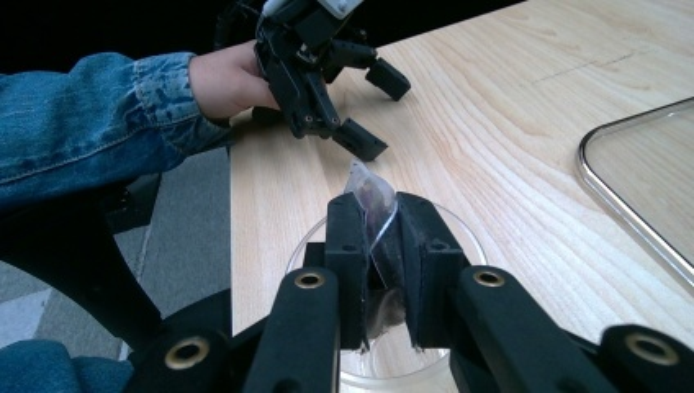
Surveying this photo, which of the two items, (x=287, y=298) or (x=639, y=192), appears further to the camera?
(x=639, y=192)

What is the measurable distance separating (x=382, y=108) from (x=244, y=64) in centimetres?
13.1

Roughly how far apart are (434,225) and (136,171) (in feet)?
1.006

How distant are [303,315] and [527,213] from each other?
0.702 ft

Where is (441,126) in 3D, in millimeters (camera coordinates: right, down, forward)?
(83, -61, 307)

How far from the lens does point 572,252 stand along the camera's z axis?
208 millimetres

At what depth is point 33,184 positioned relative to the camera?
281 mm

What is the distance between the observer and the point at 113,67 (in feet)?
0.939

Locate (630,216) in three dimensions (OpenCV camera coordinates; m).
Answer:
(0.172, 0.012, 0.213)

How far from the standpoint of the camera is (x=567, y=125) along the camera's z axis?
0.910 feet

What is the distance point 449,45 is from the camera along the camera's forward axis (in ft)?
1.293

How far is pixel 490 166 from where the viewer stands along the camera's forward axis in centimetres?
26.6

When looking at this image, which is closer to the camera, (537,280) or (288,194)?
(537,280)

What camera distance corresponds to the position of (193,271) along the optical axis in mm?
1124

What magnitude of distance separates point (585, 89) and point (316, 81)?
8.98 inches

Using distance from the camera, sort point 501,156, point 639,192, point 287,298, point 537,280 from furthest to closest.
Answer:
point 501,156 > point 639,192 > point 537,280 > point 287,298

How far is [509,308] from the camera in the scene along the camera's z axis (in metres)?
0.061
